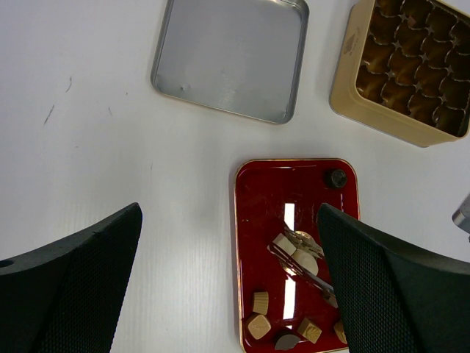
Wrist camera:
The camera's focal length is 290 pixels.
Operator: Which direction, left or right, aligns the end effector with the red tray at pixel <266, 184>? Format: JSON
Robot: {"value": "right"}
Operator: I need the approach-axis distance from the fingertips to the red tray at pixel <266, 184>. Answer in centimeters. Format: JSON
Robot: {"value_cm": 14.8}
